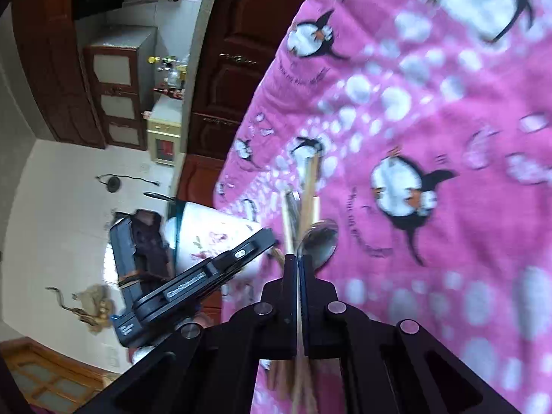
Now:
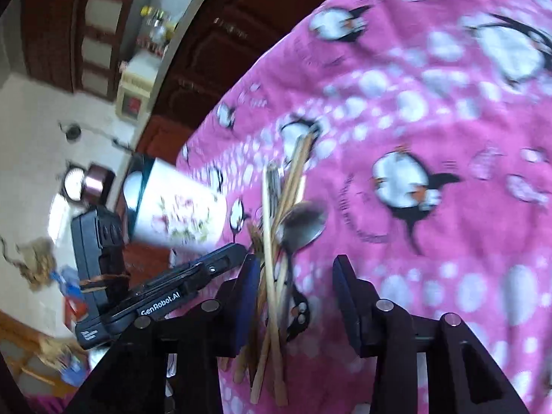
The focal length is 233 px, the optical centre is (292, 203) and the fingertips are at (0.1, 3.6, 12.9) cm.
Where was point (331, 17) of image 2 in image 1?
[302, 33]
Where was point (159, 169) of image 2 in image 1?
[190, 210]
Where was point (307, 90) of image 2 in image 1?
[304, 111]
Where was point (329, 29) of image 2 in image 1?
[304, 45]
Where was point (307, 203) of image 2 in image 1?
[321, 222]
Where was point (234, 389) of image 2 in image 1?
[280, 406]
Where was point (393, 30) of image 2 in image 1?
[360, 27]
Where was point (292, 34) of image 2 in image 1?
[276, 59]
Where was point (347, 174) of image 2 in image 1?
[351, 189]
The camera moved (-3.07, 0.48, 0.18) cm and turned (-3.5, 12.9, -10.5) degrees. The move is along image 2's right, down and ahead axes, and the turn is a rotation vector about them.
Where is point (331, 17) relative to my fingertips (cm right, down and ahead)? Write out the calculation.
Same point in image 1: (302, 33)
Lens distortion: noticeable, but triangulation still works here
Without the rotation = (302, 33) rotated by (3.5, -12.9, 10.5) degrees = (283, 10)
Shift in x = 283 - 331 = -48 px
Pixels from centre = 283 - 292 = -9 px
Depth = (focal length * move right - pixels from centre * move ahead) / shift = (233 * (-3.07) - (-9) * 0.18) / (-48) = (-715.31 - (-1.62)) / (-48) = -713.69 / (-48) = 14.9 cm
Right of the camera ≈ 3.3 cm
Down from the camera ≈ -15.8 cm
Offset = (right, down, depth) - fingertips = (3.3, -15.8, 14.9) - (0.1, 3.6, 12.9) = (3.2, -19.4, 2.0) cm
Between the fingers? no
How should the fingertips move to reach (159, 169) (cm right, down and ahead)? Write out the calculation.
Same point in image 1: (190, 210)
Lens distortion: too large to triangulate
Estimated depth ≈ 24.6 cm
Right of the camera ≈ -16.2 cm
Down from the camera ≈ -4.1 cm
Offset = (right, down, depth) - fingertips = (-16.2, -4.1, 24.6) - (0.1, 3.6, 12.9) = (-16.3, -7.7, 11.7) cm
Between the fingers? no
